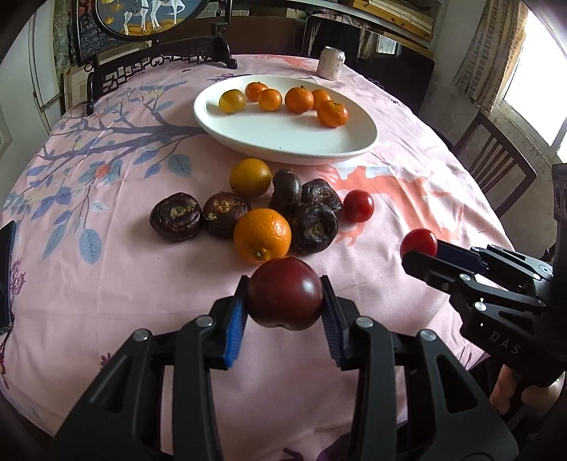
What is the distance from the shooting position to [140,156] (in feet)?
0.702

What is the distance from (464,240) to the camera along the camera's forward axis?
21.1cm

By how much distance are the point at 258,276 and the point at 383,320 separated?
11.6 cm

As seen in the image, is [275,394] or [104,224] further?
[104,224]

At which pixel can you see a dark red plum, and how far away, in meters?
(285, 293), 0.093 meters

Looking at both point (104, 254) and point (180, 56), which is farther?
point (180, 56)

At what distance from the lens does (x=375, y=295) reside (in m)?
0.162

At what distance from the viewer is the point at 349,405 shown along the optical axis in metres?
0.106

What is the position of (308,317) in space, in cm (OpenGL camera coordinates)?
(1.2, -4.4, -9.6)

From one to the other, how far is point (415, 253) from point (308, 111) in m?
0.276

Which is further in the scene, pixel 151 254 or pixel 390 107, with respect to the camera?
pixel 390 107

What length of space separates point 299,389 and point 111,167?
297 mm

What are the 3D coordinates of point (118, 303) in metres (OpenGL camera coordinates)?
(-0.127, -0.060, -0.124)

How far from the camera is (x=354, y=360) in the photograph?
6.5 cm

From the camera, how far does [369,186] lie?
240mm

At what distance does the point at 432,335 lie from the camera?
0.061 meters

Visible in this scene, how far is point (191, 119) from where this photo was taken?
266 mm

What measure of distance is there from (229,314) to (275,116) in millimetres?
281
